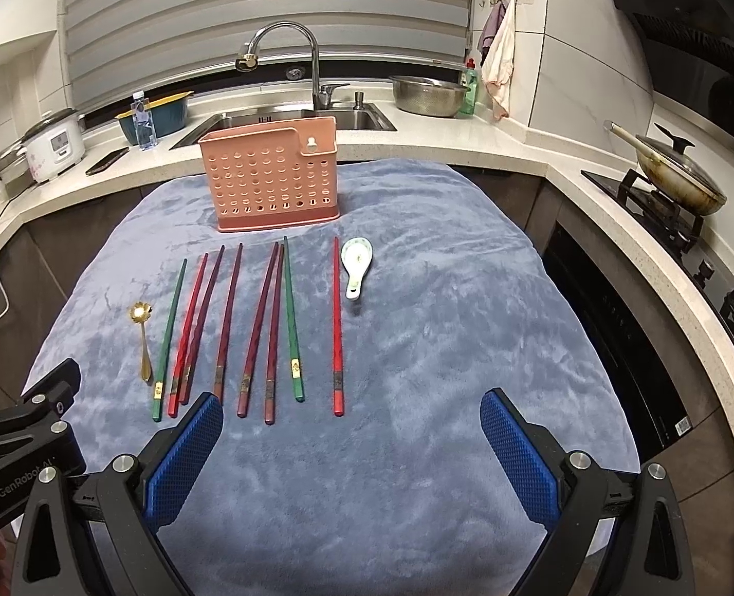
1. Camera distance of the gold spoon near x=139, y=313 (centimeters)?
about 30.5cm
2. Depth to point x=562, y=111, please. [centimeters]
about 68.3cm
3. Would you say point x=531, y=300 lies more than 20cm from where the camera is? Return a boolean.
true
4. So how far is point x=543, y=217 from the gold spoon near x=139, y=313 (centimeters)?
about 89.6cm
